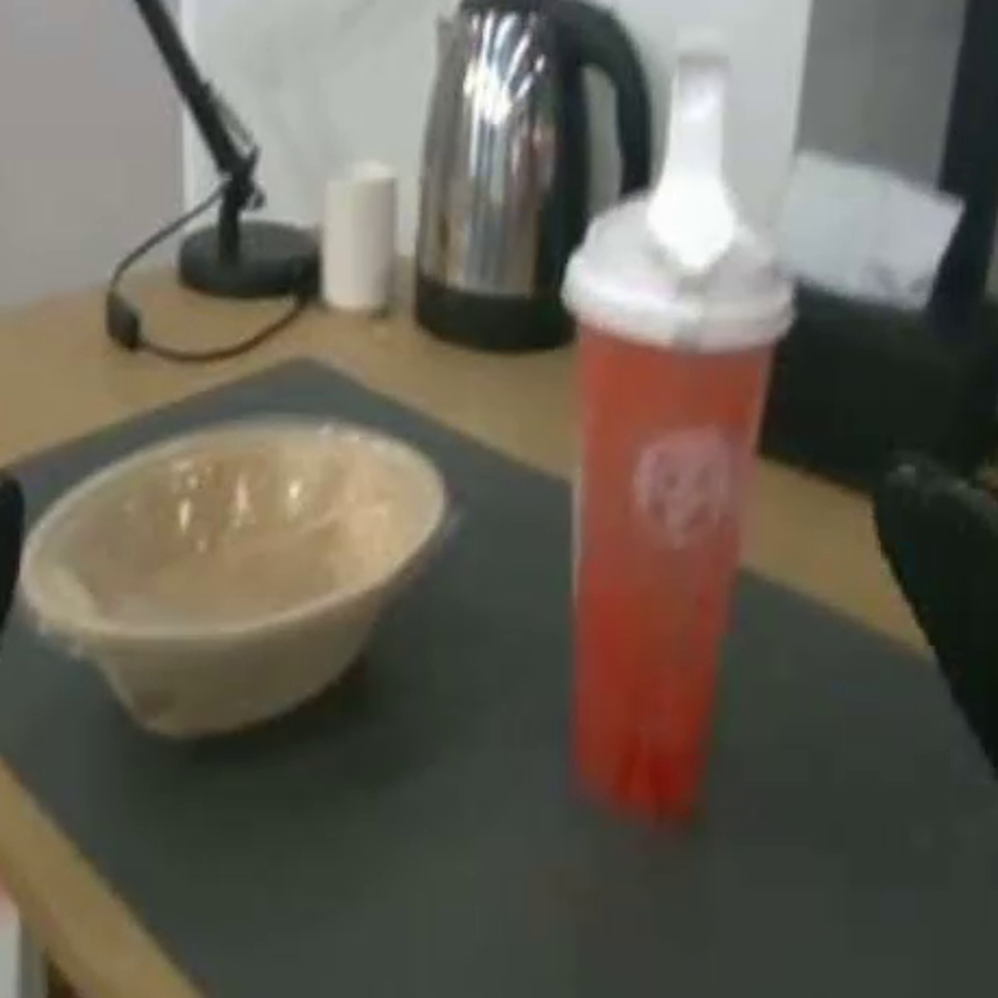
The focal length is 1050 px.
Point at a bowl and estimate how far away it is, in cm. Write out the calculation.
Position in the image: (225, 566)
Edge pixels: (141, 452), (351, 661)
Span in pixels = sqrt((351 - 141)^2 + (661 - 452)^2) = 296 px
True span: about 14.6 cm
Depth = focal length * true span / span in pixels = 1050 * 14.6 / 296 = 51.8 cm
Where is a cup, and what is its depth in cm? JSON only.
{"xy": [675, 355], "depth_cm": 39.0}
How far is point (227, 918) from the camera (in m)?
0.41
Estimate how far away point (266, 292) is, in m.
1.03
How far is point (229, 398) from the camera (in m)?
0.82
